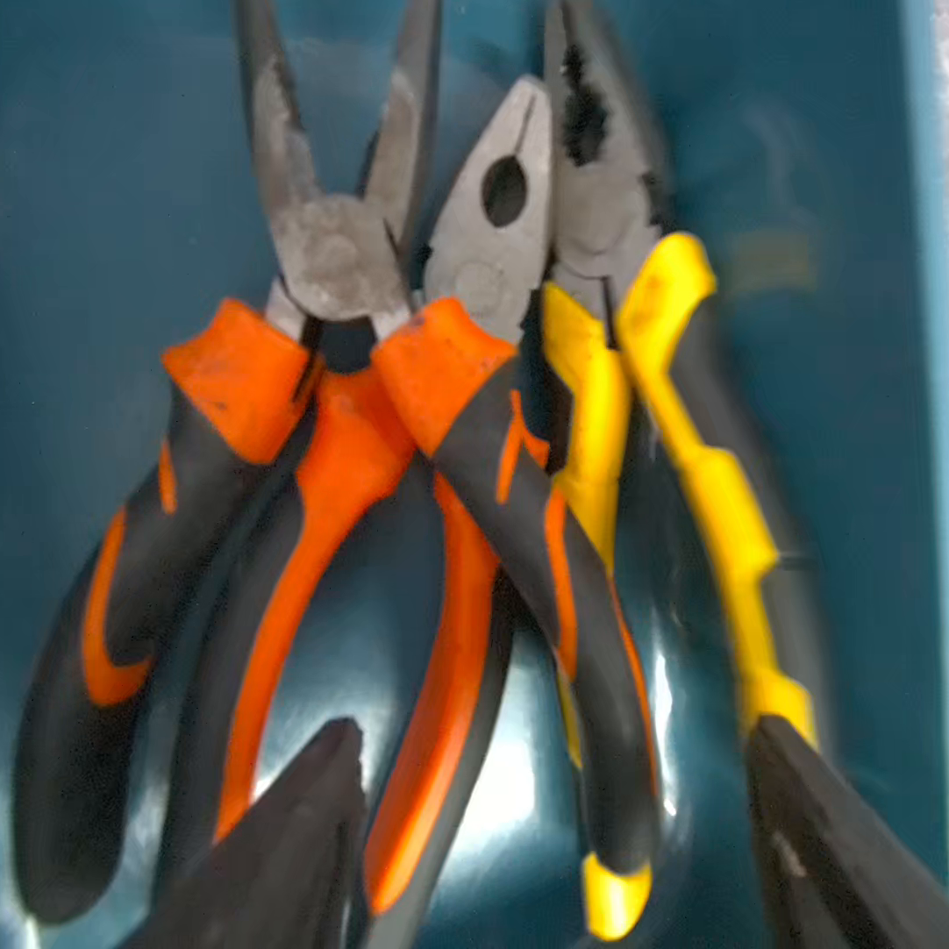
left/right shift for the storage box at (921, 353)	right: 4.9 cm
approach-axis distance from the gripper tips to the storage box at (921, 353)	1.0 cm
